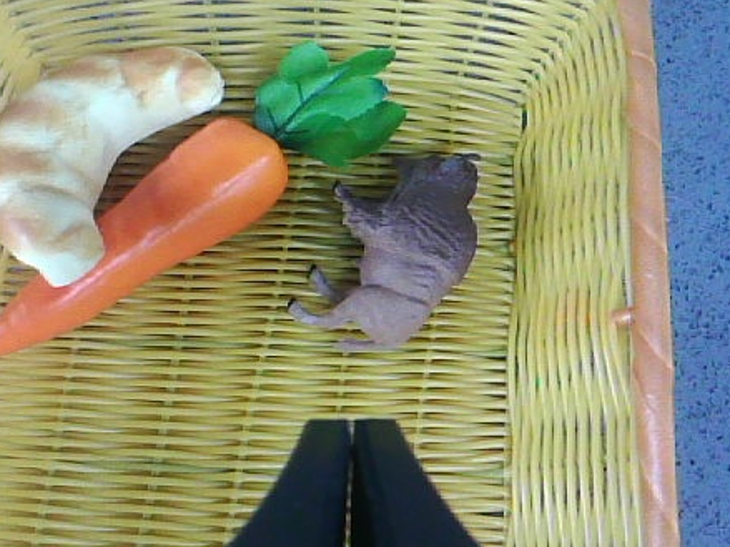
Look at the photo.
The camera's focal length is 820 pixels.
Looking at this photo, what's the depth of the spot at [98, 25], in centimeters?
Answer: 34.9 cm
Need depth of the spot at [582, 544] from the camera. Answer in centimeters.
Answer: 28.4 cm
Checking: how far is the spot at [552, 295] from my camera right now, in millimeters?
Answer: 324 mm
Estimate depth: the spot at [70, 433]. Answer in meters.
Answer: 0.324 m
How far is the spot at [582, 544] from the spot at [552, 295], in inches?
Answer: 3.7 in
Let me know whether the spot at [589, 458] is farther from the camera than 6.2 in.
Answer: yep
